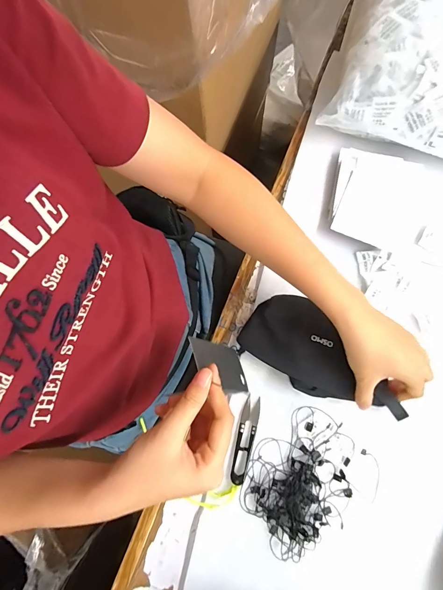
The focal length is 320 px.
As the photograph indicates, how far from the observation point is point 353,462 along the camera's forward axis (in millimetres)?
387

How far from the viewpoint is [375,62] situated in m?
0.43

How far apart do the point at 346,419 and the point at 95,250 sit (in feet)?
1.17

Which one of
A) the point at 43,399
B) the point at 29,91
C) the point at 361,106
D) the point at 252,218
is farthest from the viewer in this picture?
the point at 361,106

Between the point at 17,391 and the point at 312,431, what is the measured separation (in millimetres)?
326

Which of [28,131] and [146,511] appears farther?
[146,511]

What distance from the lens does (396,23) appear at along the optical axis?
0.43 meters

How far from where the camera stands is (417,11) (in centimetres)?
42.9

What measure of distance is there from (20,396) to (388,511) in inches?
16.40

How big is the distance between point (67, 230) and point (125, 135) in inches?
3.40

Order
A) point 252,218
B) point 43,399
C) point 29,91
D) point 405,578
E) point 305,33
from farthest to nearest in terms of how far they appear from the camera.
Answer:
point 305,33, point 405,578, point 252,218, point 43,399, point 29,91

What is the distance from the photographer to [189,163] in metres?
0.30

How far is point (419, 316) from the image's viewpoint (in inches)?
16.71

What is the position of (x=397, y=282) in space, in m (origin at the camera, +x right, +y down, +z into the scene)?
(0.240, -0.018, 0.431)

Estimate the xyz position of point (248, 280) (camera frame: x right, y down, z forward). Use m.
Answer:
(0.038, -0.021, 0.449)

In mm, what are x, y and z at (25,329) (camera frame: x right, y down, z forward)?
(-133, 23, 215)

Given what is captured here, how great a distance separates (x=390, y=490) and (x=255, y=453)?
167 mm

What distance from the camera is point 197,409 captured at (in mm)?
252

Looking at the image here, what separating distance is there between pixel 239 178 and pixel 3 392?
27.1 centimetres

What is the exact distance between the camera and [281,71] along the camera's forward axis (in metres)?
1.17

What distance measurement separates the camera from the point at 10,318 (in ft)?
0.68

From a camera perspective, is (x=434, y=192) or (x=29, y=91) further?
(x=434, y=192)

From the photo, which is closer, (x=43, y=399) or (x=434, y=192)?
(x=43, y=399)
